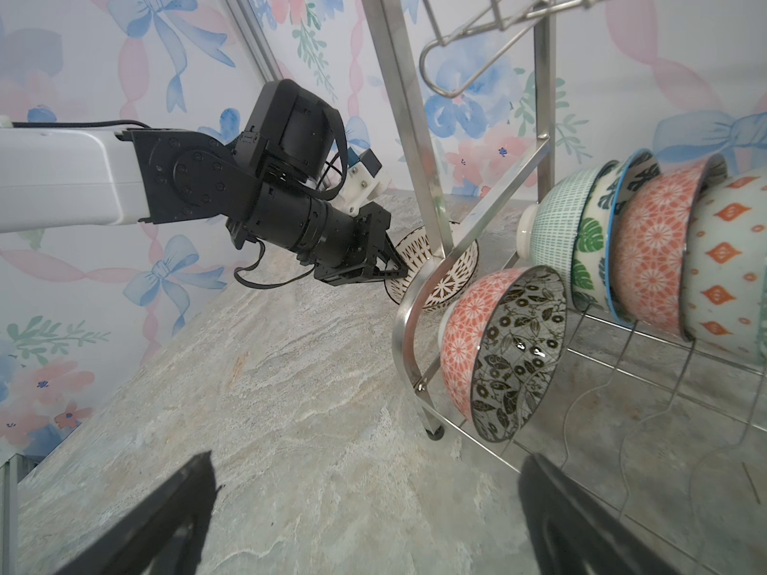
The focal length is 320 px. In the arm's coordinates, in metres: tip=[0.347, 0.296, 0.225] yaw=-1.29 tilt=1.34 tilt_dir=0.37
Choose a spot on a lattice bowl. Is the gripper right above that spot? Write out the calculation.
Lattice bowl: pixel (413, 248)
Spot straight below the gripper: below the image
Error right in the image ≈ 0.012 m
Error up in the image ≈ 0.305 m
Image right, in the arm's axes = (cos(yaw), sin(yaw)) = (cos(-1.29), sin(-1.29)) = (0.277, -0.961)
Image up, in the arm's axes = (-sin(yaw), cos(yaw)) = (0.961, 0.277)
Move = error right × image right + error up × image up = 0.012 × (0.277, -0.961) + 0.305 × (0.961, 0.277) = (0.296, 0.073) m
Target = tip + move = (0.347, 0.296) + (0.296, 0.073) = (0.643, 0.369) m
Length of the move = √(0.296² + 0.073²) = 0.305 m
Lined up (within 0.02 m)? 0.305 ≥ 0.02, so no
